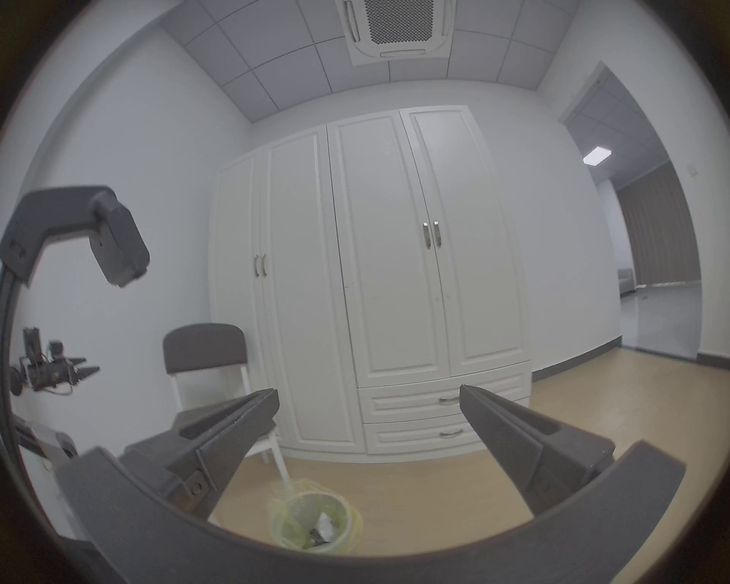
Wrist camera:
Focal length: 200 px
<question>I need to know: is the surface at (373, 399) over 100cm from the camera? Answer yes or no.</question>
<answer>no</answer>
<question>Camera distance of the surface at (281, 419)?</question>
<answer>roughly 85.3cm</answer>
<question>The surface at (272, 275) vs the surface at (524, 185), which is nearer the lens?</question>
<answer>the surface at (272, 275)</answer>
<question>What is the distance between the camera and the surface at (194, 306)?</question>
<answer>roughly 100.6cm</answer>
<question>How far away from the viewer does the surface at (297, 327) sit?</question>
<answer>roughly 84.9cm</answer>
<question>Give the depth of the surface at (285, 364) relative to the camera.</question>
<answer>roughly 85.4cm</answer>
<question>What's the as-the-crow-flies distance from the surface at (524, 185) to the surface at (373, 399)?</question>
<answer>roughly 187.5cm</answer>
<question>Find the real distance, not the image one, between the surface at (297, 327) and the surface at (285, 364).</question>
<answer>roughly 19.5cm</answer>
